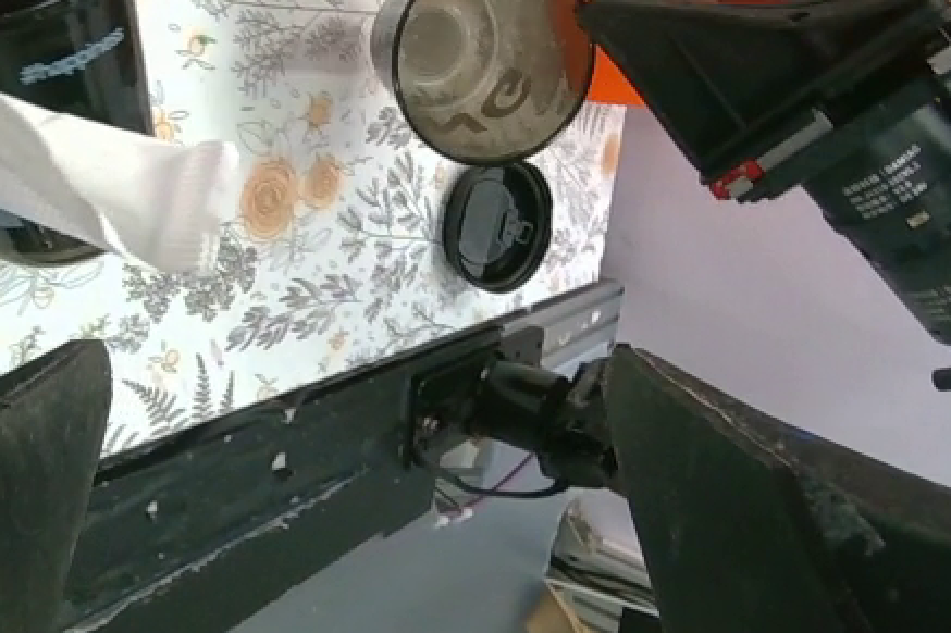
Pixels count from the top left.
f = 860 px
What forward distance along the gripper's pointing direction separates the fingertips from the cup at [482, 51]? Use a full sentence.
Only counting the approach direction, the cup at [482, 51] is forward of the fingertip plane by 22.2 centimetres.
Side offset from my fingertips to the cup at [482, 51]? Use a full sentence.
The side offset from the fingertips to the cup at [482, 51] works out to 5.0 centimetres right.
